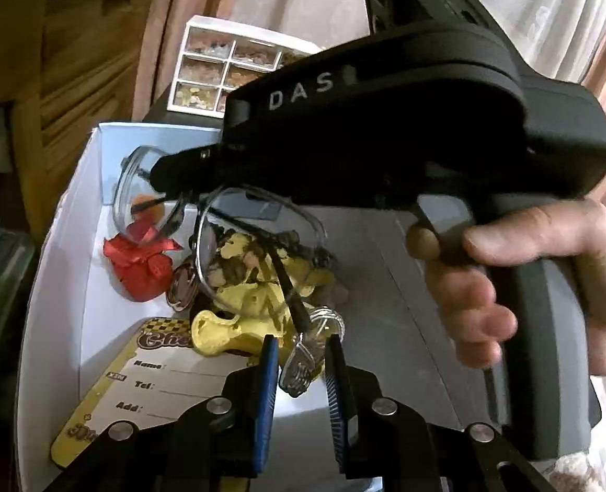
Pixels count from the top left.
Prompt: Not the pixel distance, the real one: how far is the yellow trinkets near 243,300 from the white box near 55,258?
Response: Approximately 8.6 cm.

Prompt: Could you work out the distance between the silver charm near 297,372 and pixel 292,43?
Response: Somewhere around 38.0 cm.

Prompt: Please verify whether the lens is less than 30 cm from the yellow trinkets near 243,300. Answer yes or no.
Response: Yes.

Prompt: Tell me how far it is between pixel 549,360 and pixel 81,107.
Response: Approximately 51.9 cm.

